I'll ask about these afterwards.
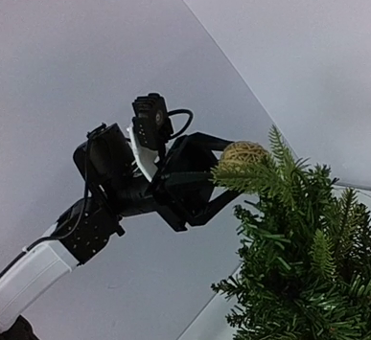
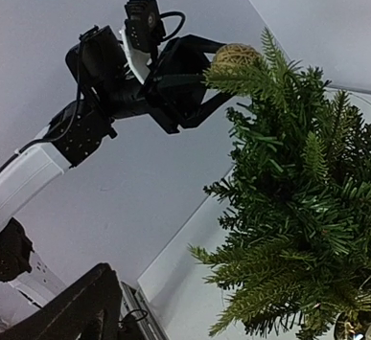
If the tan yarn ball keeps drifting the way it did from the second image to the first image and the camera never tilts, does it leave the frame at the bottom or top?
bottom
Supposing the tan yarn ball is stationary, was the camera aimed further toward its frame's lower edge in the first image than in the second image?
no
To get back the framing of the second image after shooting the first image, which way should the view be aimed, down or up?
down
